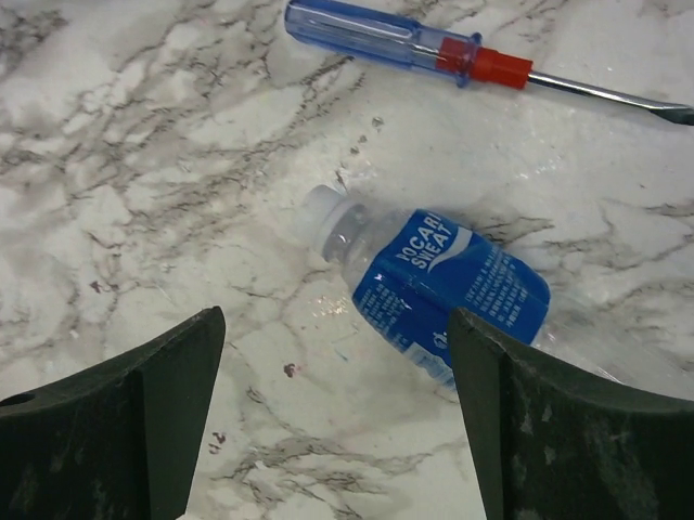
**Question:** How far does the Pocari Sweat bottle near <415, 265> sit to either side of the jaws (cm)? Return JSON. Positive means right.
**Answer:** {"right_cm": 3.3}

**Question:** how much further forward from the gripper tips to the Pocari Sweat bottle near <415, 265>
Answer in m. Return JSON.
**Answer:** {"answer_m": 0.030}

